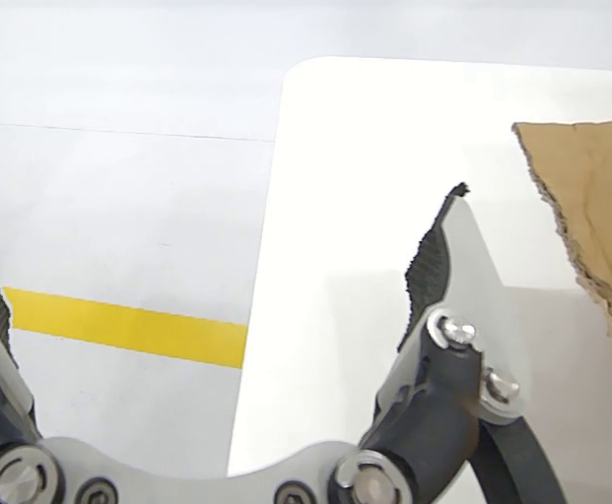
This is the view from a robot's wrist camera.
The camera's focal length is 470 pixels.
### Find the distance between pixel column 278, row 388 and the camera. Roughly is fine.
Approx. 29 cm.

### Which has the lower depth value, pixel column 28, row 226 or pixel column 37, row 103?
Pixel column 28, row 226.

### Which of these two is further from the camera: pixel column 6, row 256, pixel column 249, row 441?
Pixel column 6, row 256.

### please estimate depth for pixel column 320, row 271
Roughly is fine.
Approx. 34 cm.

### How far does the camera sit from pixel column 276, row 191? Roughly is fine.
Approx. 37 cm.

### How far would I have to move to get from pixel column 37, row 103 to pixel column 28, row 226 in a straight line? Roughly is fine.
Approx. 56 cm.

### Estimate, in the real 3D scene, the distance from pixel column 278, row 388 to pixel column 6, row 256. Roughly is fine.
Approx. 110 cm.

### Now find how far pixel column 276, row 191 is from pixel column 249, row 441. Roughly is fine.
Approx. 18 cm.

